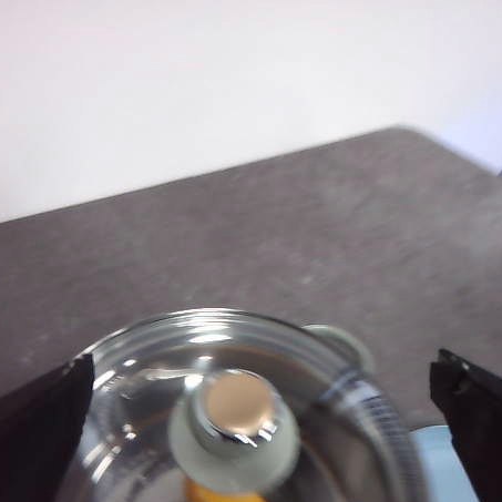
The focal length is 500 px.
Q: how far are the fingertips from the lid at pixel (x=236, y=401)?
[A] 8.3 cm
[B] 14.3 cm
B
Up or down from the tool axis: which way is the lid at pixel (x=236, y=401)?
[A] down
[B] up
A
